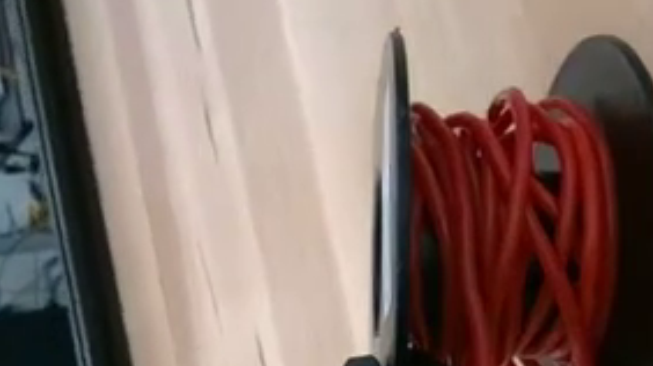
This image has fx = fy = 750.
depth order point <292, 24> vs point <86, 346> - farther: point <86, 346>
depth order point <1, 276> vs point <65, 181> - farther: point <1, 276>
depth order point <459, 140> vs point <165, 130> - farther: point <165, 130>
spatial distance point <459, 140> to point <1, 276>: 263.0 centimetres
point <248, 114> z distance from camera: 27.0 centimetres
